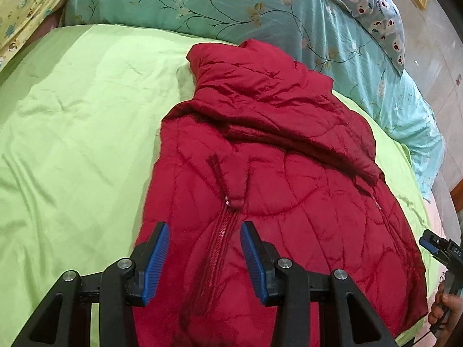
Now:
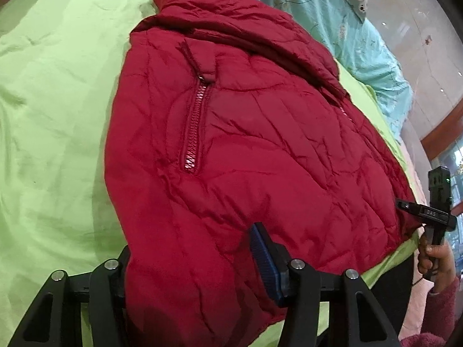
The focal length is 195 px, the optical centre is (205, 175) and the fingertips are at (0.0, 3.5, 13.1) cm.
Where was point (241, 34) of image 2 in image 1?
[278, 132]
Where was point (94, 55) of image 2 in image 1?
[123, 145]
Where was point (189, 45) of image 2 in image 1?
[220, 161]
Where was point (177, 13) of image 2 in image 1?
[212, 102]
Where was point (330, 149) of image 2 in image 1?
[348, 261]
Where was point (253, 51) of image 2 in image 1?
[289, 148]
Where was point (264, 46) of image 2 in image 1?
[302, 142]
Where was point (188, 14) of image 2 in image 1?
[224, 103]
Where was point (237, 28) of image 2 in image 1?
[275, 125]
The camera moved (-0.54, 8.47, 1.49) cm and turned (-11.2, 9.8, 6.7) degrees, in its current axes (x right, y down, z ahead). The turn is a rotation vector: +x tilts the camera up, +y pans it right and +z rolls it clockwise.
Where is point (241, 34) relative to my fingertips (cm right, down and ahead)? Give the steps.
Same point in image 1: (278, 132)
Lens distortion: too large to triangulate
Depth ~ 21.6 cm
Right of the camera ~ 5.1 cm
Down from the camera ~ -19.6 cm
From the fingertips = (right, down, depth) - fingertips = (5.1, -19.6, 21.6) - (0.0, 3.5, 13.1) = (5.1, -23.1, 8.5) cm
Between the fingers? no
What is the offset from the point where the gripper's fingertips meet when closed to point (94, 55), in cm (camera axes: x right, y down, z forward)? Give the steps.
Same point in image 1: (123, 145)
Lens distortion: too large to triangulate
Depth ~ 17.4 cm
Right of the camera ~ -13.4 cm
Down from the camera ~ -14.6 cm
From the fingertips = (right, down, depth) - fingertips = (-13.4, -14.6, 17.4) - (0.0, 3.5, 13.1) = (-13.4, -18.1, 4.3) cm
Between the fingers? no
